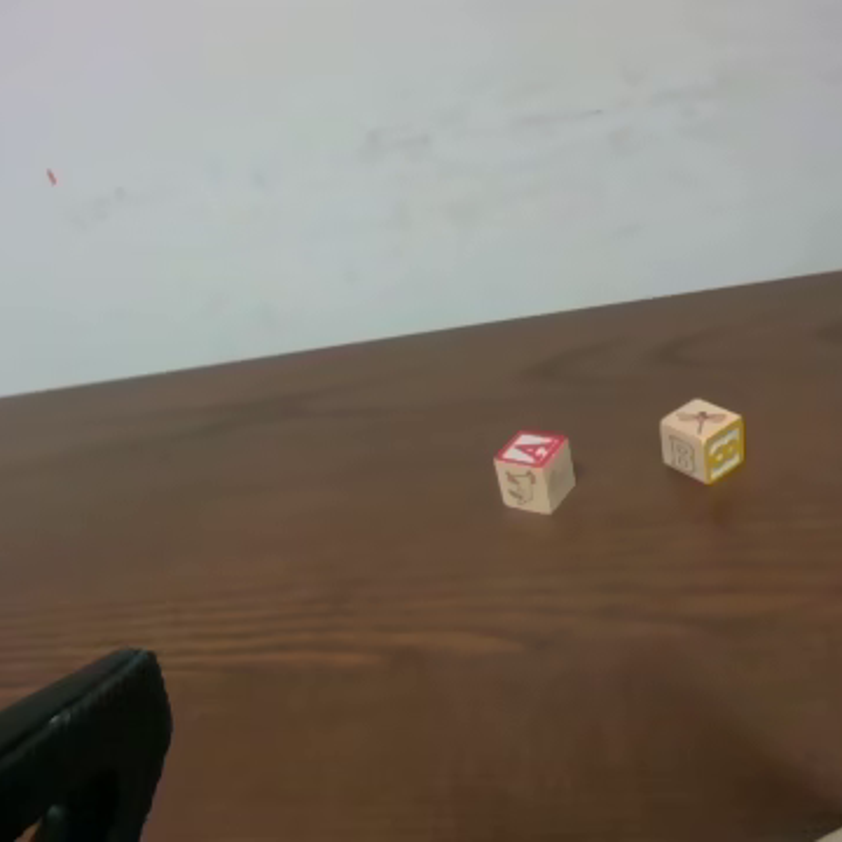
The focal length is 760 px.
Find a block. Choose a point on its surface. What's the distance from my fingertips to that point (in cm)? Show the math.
Where the fingertips would meet: pixel (500, 690), depth: about 9.5 cm
Block: pixel (702, 433), depth: about 37.9 cm
Ahead = object depth - fingertip depth = 37.9 - 9.5 = 28.4 cm
Right of the fingertips: about 9.8 cm
Down from the fingertips: about -2.8 cm
Straight-line distance = sqrt(ahead^2 + right^2 + down^2) = sqrt(28.4^2 + 9.8^2 + (-2.8)^2) = 30.2 cm
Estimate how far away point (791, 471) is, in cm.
38.8
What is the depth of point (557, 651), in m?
0.316
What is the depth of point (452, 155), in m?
0.581
